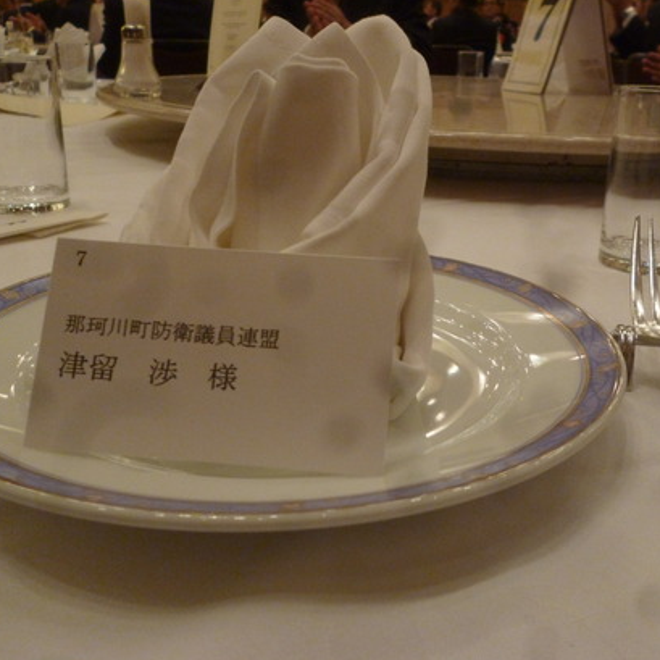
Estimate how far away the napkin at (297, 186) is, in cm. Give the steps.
Edge pixels: (392, 22), (392, 416)
Actual size ≈ 12.6 cm
Apparent size = 416 - 22 = 394 px
Focal length ≈ 730 px
Distance from the camera = focal length × actual size / apparent size = 730 × 12.6 / 394 = 23.3 cm
